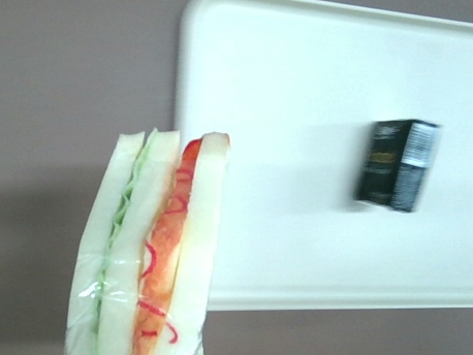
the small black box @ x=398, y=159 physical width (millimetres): 52
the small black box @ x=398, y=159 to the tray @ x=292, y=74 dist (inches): 4.4
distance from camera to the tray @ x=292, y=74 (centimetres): 34.2
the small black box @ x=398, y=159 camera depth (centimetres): 32.5
